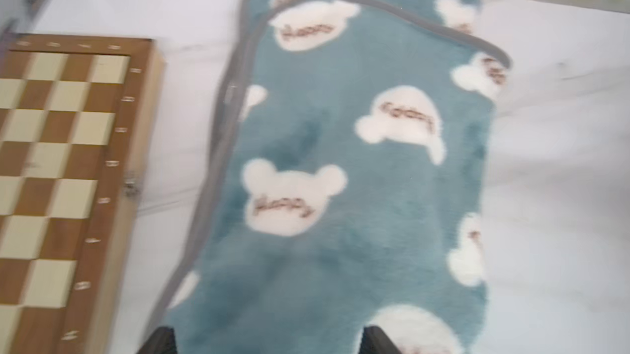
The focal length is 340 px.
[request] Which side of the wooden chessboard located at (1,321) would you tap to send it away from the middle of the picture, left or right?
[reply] right
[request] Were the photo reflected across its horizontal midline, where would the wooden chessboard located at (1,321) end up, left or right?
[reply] left
